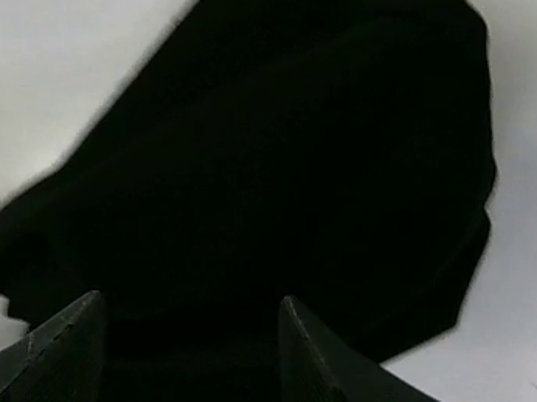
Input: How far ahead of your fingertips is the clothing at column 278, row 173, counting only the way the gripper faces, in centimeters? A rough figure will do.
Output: 12 cm.
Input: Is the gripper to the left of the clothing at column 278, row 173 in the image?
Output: yes
